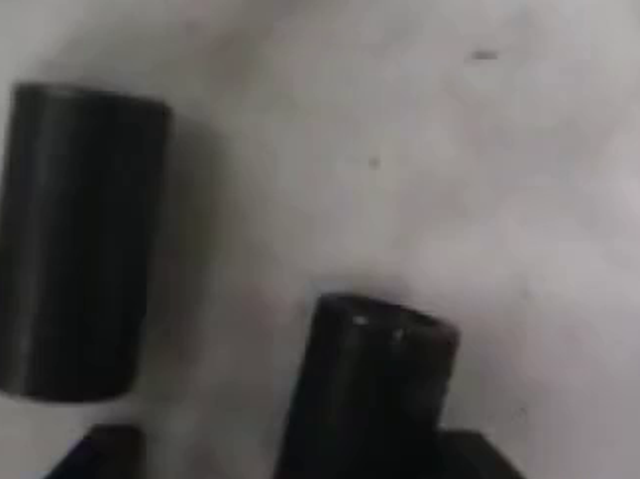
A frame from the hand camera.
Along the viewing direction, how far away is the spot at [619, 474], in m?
0.138 meters

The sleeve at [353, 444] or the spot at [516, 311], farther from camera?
the spot at [516, 311]

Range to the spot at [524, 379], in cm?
13.3 centimeters

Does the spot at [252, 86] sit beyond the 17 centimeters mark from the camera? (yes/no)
no

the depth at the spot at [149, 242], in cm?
10.8 centimeters

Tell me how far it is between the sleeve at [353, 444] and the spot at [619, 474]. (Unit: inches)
1.9 inches

